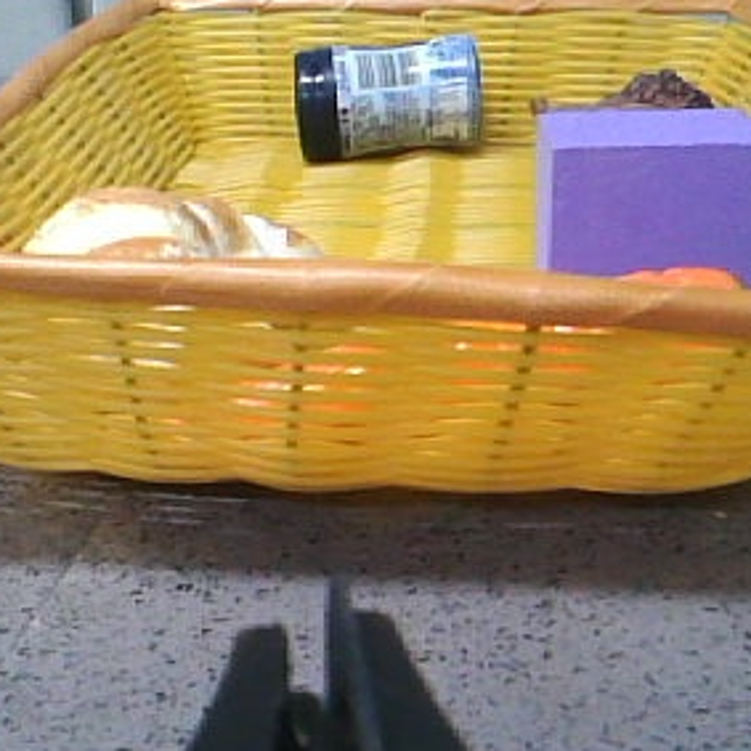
Input: Suppose I flip the picture like a mirror. Where does the purple block @ (640, 184) land relative to the small bottle @ (370, 102): left or right?
Output: left
Input: To grab the small bottle @ (370, 102) from the side while staying clear of the purple block @ (640, 184), approach from its right or left side, camera's view?
Output: left
Input: Suppose a cable pulls the purple block @ (640, 184) and the small bottle @ (370, 102) toward the lens at the same speed. Does the purple block @ (640, 184) arrive first?
Output: yes
